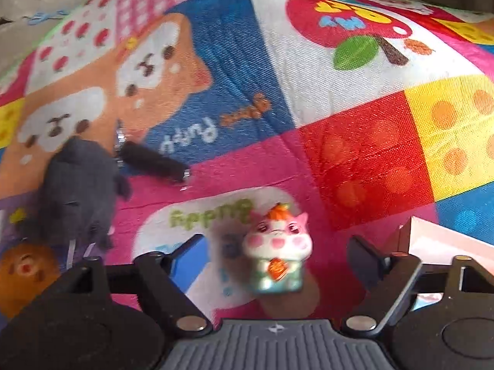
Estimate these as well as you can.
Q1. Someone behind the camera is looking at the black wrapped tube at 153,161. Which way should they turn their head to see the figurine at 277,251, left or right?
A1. Right

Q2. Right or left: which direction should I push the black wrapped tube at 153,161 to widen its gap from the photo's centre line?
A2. Left

